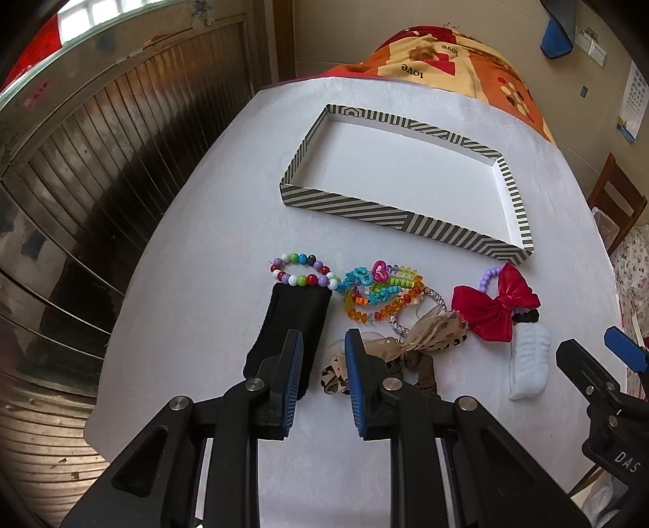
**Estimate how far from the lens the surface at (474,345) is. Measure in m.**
0.220

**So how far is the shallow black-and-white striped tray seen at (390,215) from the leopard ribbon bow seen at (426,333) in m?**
0.134

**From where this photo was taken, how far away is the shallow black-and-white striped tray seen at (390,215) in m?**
0.264

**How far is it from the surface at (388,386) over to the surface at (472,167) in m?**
0.428

